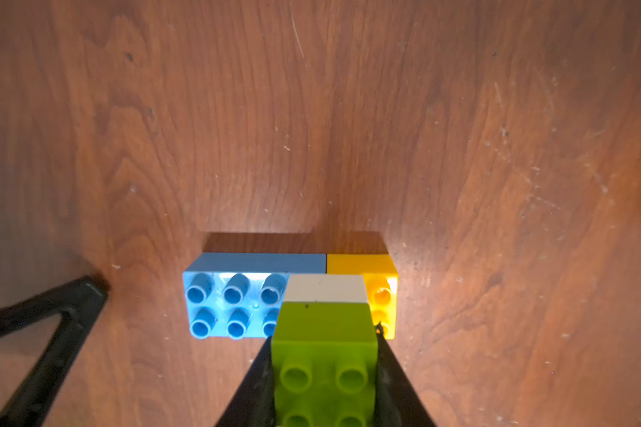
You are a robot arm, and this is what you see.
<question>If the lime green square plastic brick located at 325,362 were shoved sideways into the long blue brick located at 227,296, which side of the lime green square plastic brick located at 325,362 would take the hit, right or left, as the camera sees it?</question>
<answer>Left</answer>
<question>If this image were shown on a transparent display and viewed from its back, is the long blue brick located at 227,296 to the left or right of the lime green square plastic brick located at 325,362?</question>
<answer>Right</answer>
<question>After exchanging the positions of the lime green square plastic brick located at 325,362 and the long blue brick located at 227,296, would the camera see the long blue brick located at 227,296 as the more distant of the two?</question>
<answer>No</answer>
